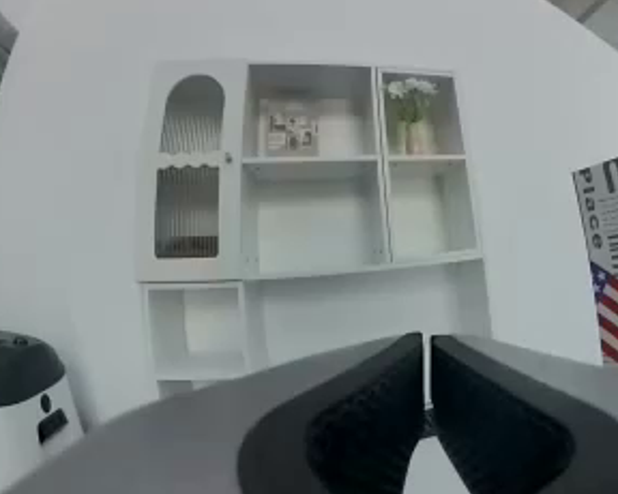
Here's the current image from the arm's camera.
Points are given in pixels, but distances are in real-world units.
- What's the as-the-crow-flies distance from point (518, 76) to point (473, 415)? A rough figure will do. Tell me briefly.
- About 155 centimeters, straight-line.
- Which of point (284, 183) and point (310, 381) is at the greater distance from the camera? Tell me briefly.
- Probably point (284, 183).
- Which of point (473, 415) or point (198, 1) is the shorter distance from the camera? Tell me briefly.
- The closer one is point (473, 415).
